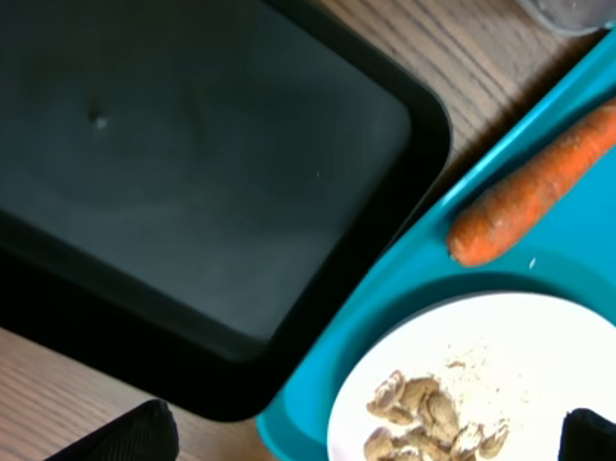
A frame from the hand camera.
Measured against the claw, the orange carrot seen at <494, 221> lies right.
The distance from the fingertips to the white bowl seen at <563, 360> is 21.2cm.
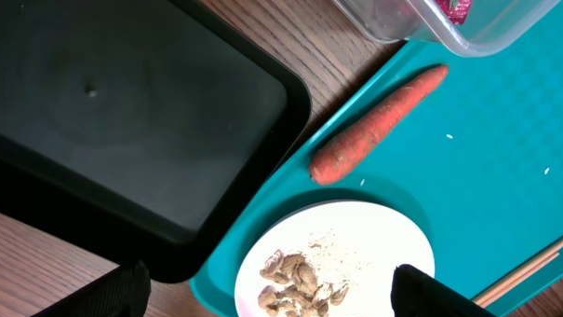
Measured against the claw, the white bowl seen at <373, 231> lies right.
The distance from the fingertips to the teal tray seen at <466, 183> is 25.1cm.
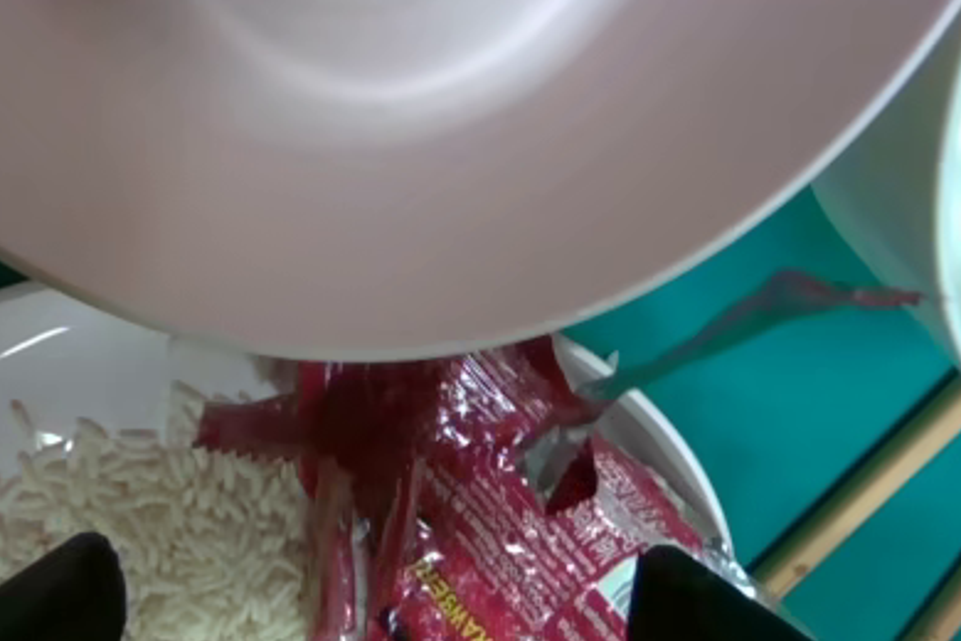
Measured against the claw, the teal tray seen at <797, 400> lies right.
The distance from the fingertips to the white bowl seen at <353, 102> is 6.5cm.
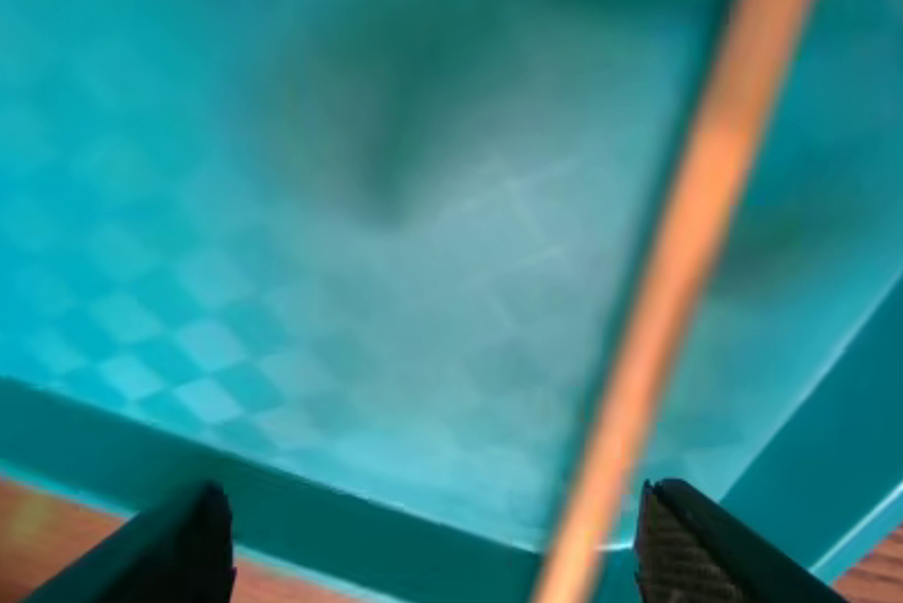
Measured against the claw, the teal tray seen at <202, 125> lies left.
